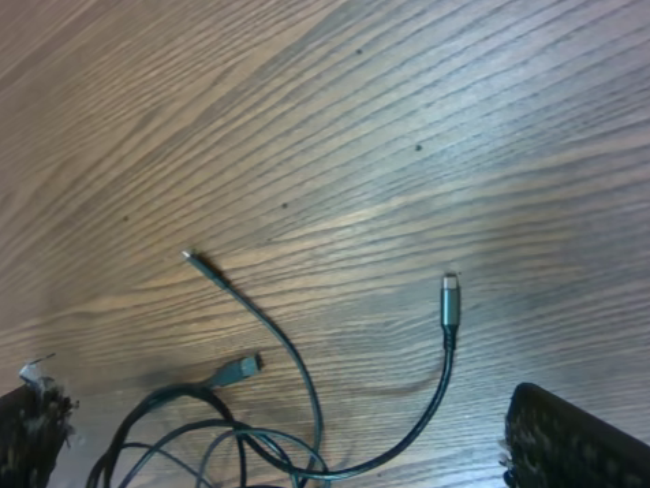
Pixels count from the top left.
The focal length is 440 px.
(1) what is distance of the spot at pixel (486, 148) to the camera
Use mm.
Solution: 251mm from the camera.
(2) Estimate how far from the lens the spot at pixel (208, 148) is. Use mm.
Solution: It's roughly 309mm from the lens.
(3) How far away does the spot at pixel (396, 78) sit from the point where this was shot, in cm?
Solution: It's roughly 26.0cm from the lens.
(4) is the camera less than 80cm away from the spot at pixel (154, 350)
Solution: Yes
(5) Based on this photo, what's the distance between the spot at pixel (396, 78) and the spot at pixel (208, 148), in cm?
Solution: My estimate is 13.6cm.
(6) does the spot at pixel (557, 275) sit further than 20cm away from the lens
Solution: Yes
